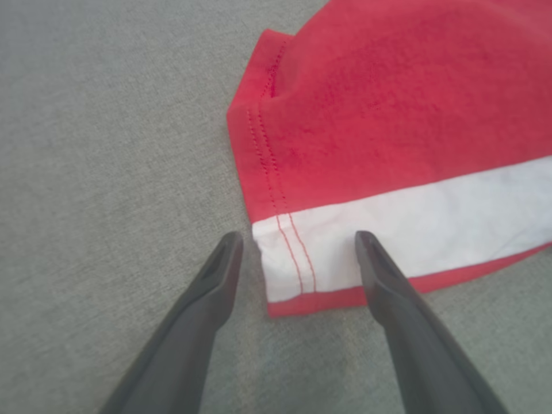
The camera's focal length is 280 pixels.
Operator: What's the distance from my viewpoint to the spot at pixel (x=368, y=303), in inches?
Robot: 3.3
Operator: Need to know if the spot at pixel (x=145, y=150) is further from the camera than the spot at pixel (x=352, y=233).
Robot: yes
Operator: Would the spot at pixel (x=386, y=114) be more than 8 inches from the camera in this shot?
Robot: no
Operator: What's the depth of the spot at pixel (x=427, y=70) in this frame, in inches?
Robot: 4.4
